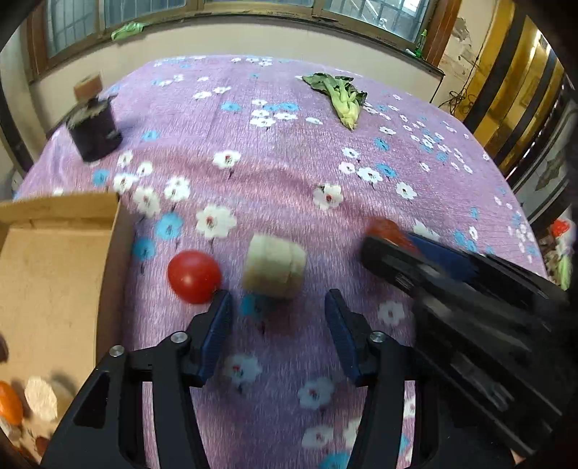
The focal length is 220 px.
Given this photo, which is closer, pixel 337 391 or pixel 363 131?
pixel 337 391

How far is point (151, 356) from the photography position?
69 mm

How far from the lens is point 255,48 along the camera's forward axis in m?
0.792

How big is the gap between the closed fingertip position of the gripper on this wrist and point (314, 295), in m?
0.023

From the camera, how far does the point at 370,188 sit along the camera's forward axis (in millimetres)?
190

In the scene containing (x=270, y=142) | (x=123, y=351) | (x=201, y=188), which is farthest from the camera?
(x=270, y=142)

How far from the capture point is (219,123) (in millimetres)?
218

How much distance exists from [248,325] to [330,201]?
0.335 ft

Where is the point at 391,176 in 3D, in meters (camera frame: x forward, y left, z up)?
(0.206, -0.118, 0.063)

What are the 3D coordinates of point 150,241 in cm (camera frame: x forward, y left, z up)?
(13.7, 8.8, -0.3)

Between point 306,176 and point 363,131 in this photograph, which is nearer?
point 306,176

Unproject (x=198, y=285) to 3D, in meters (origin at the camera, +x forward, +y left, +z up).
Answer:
(0.107, 0.040, -0.025)

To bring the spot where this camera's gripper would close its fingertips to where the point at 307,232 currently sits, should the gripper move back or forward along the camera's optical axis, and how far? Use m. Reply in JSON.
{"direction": "forward", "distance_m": 0.021}

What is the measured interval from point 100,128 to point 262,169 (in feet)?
0.587

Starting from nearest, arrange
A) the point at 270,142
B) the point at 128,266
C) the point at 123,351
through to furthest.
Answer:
the point at 123,351 < the point at 128,266 < the point at 270,142

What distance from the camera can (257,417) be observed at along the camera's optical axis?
91 mm

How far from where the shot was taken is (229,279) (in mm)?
132

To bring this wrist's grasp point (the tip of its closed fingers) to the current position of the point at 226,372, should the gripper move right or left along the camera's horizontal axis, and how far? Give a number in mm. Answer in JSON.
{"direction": "left", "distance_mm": 28}

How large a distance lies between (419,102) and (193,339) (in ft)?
2.148

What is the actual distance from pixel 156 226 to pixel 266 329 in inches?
4.08

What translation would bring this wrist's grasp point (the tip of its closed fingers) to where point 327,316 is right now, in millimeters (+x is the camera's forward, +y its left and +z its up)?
(-21, -26, -7)

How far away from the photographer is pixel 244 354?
110mm

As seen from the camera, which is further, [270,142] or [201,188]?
[270,142]

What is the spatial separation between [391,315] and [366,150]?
0.183 m

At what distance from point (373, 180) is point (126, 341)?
0.239 m

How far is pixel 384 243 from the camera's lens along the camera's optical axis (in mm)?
103

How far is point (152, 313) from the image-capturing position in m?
0.113
